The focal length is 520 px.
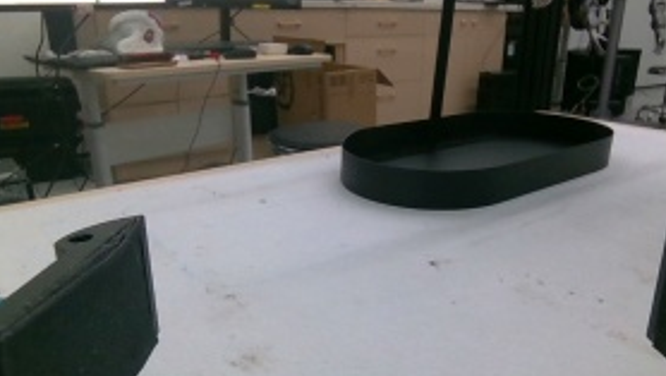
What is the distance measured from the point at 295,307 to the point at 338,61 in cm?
260.6

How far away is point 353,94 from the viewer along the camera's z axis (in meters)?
2.360

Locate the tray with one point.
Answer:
(477, 159)

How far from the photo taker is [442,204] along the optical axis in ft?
1.236

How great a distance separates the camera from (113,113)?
1.905 m

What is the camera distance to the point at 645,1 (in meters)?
3.697

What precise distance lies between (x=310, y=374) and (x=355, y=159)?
22.0cm

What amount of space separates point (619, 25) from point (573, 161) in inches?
134.55

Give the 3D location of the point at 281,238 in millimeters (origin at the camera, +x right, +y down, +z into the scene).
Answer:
(-33, 32, 333)

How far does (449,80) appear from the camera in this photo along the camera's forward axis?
3.270 m

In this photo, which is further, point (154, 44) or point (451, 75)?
point (451, 75)

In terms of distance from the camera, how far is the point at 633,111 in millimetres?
3632

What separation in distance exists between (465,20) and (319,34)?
3.529 ft

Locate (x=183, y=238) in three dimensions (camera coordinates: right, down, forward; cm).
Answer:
(-9.5, 3.2, 33.1)

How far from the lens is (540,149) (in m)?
0.544

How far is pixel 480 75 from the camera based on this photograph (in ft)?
10.944

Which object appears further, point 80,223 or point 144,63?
point 144,63
